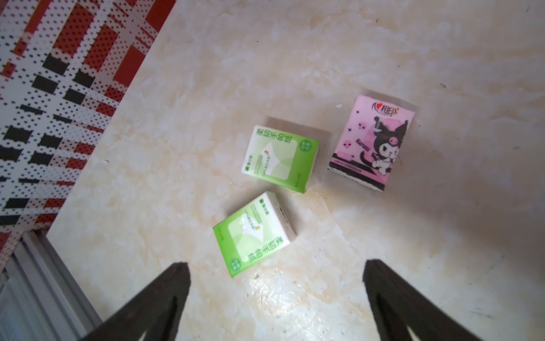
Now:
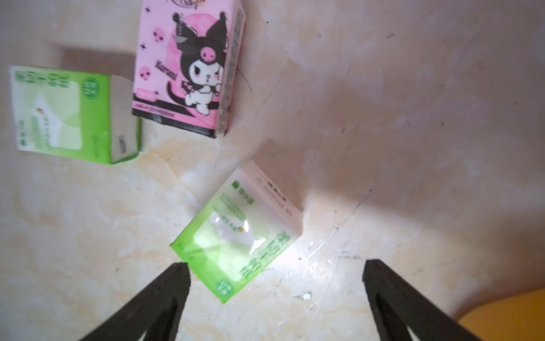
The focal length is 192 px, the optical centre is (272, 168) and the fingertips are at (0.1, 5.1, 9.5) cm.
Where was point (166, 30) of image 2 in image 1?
[368, 124]
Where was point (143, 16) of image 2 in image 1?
[353, 114]
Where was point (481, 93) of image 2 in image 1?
out of view
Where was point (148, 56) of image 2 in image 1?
[352, 135]
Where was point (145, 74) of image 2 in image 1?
[347, 144]
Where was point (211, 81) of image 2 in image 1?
[391, 155]
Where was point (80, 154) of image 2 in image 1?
[284, 182]
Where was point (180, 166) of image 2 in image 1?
[334, 204]
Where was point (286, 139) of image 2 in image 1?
[427, 202]
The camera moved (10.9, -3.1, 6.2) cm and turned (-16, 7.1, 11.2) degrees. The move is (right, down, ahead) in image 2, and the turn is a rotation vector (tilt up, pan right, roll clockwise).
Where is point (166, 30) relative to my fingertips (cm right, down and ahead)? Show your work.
Match in image 1: (368, 124)
Lens distortion: small
With the camera's turn undone = (368, 124) rotated by (16, -7.1, -11.2) degrees = (333, 49)
Disparity in x = 333 - 166 = 167 px
Pixels from centre = 333 - 272 = 61 px
Depth = (focal length · move right - pixels from centre · move ahead) / disparity = (192 · 10.9 - 61 · 6.2) / 167 = (2092.8 - 378.2) / 167 = 1714.6 / 167 = 10.3 cm
Right of the camera ≈ -5.8 cm
Down from the camera ≈ -7.0 cm
From the fingertips = (right, down, depth) - fingertips = (-5.8, -7.0, 10.3) - (0.1, 5.1, 9.5) = (-5.9, -12.1, 0.8) cm
Between the fingers? no
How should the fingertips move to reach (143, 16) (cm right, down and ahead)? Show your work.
Match in image 1: (353, 114)
Lens distortion: small
With the camera's turn undone = (353, 114) rotated by (16, -7.1, -11.2) degrees = (317, 39)
Disparity in x = 317 - 143 = 174 px
Pixels from centre = 317 - 272 = 45 px
Depth = (focal length · move right - pixels from centre · move ahead) / disparity = (192 · 10.9 - 45 · 6.2) / 174 = (2092.8 - 279) / 174 = 1813.8 / 174 = 10.4 cm
Right of the camera ≈ -7.1 cm
Down from the camera ≈ -7.8 cm
From the fingertips = (right, down, depth) - fingertips = (-7.1, -7.8, 10.4) - (0.1, 5.1, 9.5) = (-7.2, -12.9, 0.9) cm
Between the fingers? no
